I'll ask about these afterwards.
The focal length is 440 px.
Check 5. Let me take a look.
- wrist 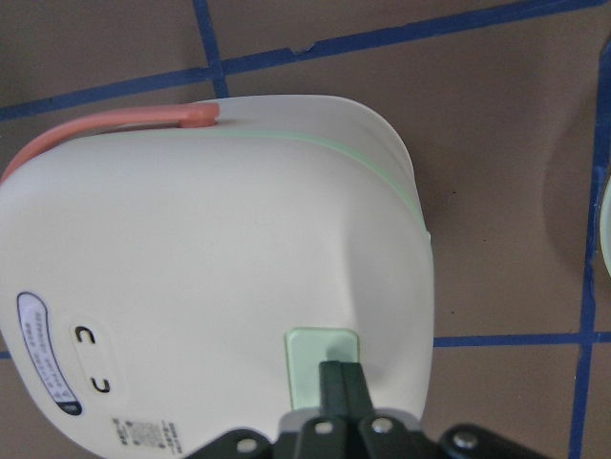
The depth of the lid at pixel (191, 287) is 153 millimeters.
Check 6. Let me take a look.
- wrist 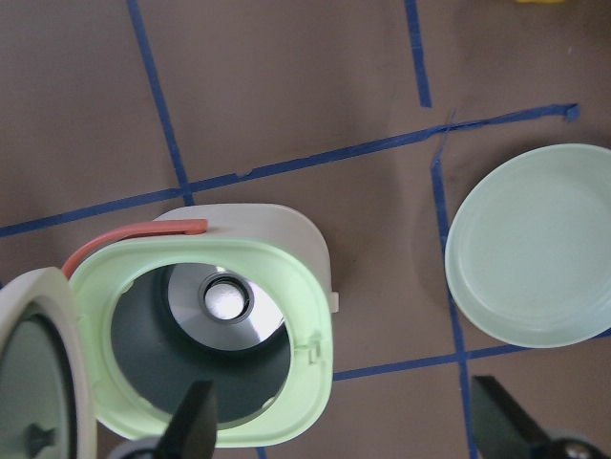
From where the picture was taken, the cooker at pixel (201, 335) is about 420 millimeters away.
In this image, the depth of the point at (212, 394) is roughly 141 millimeters.
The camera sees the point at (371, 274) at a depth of 456 millimeters.
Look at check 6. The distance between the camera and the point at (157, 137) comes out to 430 millimeters.
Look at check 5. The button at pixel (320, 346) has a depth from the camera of 153 millimeters.
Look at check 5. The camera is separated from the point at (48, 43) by 316 millimeters.
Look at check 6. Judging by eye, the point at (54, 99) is 425 millimeters from the camera.
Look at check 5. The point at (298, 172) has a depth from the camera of 141 millimeters.
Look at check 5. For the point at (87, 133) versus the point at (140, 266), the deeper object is the point at (87, 133).
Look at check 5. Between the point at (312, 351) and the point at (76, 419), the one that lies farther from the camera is the point at (76, 419).
